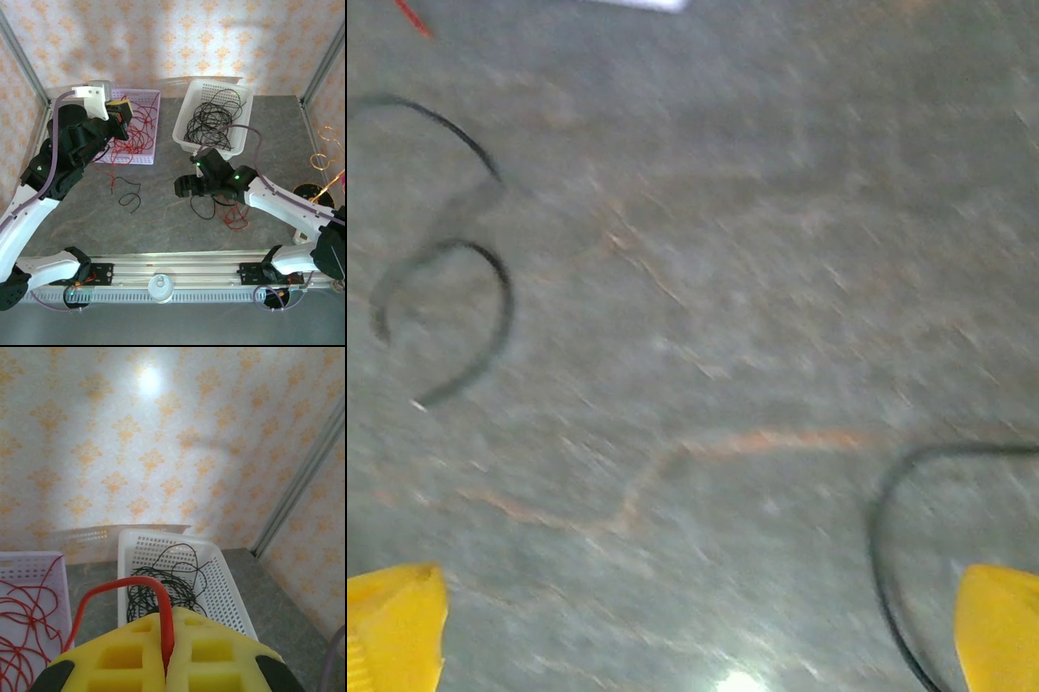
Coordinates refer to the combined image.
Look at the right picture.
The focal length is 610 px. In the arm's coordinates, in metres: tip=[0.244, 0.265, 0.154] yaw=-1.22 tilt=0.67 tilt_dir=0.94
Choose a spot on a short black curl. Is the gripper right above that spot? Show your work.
Short black curl: pixel (505, 302)
Spot straight below the gripper: (854, 497)
Offset right in the image ≈ -0.158 m
Offset up in the image ≈ 0.083 m
Image right, in the arm's axes = (cos(yaw), sin(yaw)) = (cos(-1.22), sin(-1.22)) = (0.344, -0.939)
Image up, in the arm's axes = (-sin(yaw), cos(yaw)) = (0.939, 0.344)
Move = offset right × image right + offset up × image up = -0.158 × (0.344, -0.939) + 0.083 × (0.939, 0.344) = (0.024, 0.177) m
Target = tip + move = (0.244, 0.265) + (0.024, 0.177) = (0.268, 0.442) m
Length of the move = √(0.024² + 0.177²) = 0.179 m
Lined up (within 0.02 m)? 0.179 ≥ 0.02, so no
